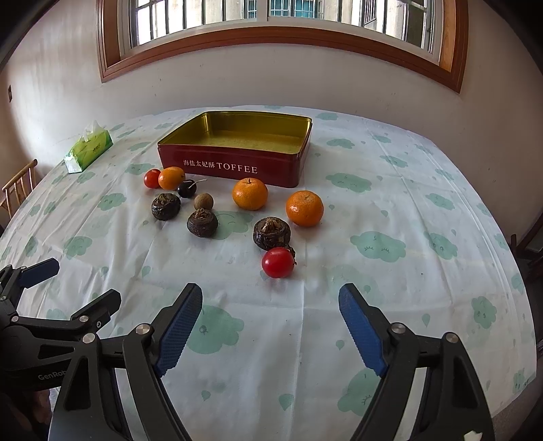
1. If a pointer landed on the small red tomato at (x=278, y=261) when it was meant for the dark round fruit at (x=166, y=204), which direction would correct it, left or right?
[A] left [B] right
A
2. Shifting my gaze from the dark round fruit at (x=166, y=204) to the small red tomato at (x=278, y=261) in this shot, do my eyes move left or right?
[A] right [B] left
A
